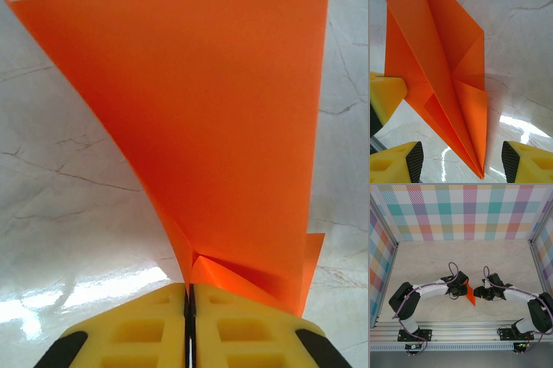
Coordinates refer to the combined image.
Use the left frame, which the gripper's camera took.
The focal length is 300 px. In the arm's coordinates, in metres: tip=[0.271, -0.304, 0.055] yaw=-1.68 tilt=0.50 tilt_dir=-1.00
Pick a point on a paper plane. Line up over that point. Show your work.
Paper plane: pixel (222, 138)
Spot straight below the gripper: (154, 256)
Gap right in the picture ≈ 0.029 m
Gap up in the picture ≈ 0.048 m
Picture right, in the arm's axes = (cos(yaw), sin(yaw)) = (cos(-1.68), sin(-1.68)) = (-0.109, -0.994)
Picture up, in the arm's axes = (-sin(yaw), cos(yaw)) = (0.994, -0.109)
Move = gap right * picture right + gap up * picture up = 0.029 * (-0.109, -0.994) + 0.048 * (0.994, -0.109) = (0.045, -0.034) m
Target = tip + move = (0.271, -0.304) + (0.045, -0.034) = (0.316, -0.338) m
Distance to move = sqrt(0.045^2 + (-0.034)^2) = 0.056 m
Lined up to begin with (within 0.02 m)? 0.056 >= 0.02, so no
